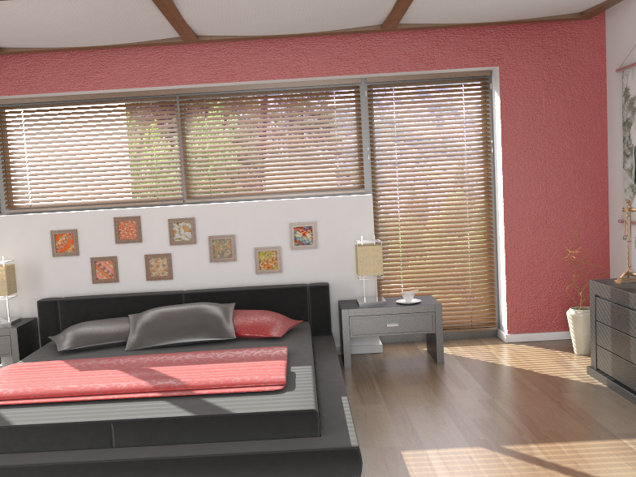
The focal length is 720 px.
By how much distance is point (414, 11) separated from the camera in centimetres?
466

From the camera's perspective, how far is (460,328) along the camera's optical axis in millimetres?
5775

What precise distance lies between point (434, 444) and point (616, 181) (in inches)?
113

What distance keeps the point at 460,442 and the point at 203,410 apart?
1.27m

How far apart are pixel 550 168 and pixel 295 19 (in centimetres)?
233

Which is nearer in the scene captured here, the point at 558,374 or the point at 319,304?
the point at 558,374

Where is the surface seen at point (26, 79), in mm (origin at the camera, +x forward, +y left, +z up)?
(5367, 2197, 1201)

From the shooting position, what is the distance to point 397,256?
5.72 metres

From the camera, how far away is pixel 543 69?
5.47 meters

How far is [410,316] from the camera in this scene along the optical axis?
16.5 feet

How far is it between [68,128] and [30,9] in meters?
1.72

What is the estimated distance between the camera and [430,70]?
5474 millimetres

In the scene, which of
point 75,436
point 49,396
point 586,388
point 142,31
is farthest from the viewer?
point 142,31

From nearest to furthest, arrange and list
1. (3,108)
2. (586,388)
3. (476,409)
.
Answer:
1. (476,409)
2. (586,388)
3. (3,108)

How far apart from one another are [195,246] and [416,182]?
1.79 m

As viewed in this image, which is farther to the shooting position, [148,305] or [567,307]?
[567,307]

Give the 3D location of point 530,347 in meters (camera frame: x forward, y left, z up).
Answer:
(5.41, -1.58, -0.81)

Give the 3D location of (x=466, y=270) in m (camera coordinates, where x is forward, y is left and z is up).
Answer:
(5.74, -1.17, -0.25)

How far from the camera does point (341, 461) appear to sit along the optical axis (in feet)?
9.92

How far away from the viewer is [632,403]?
4.01 metres

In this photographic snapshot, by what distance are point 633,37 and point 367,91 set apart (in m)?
1.90

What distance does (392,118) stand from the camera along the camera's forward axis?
222 inches
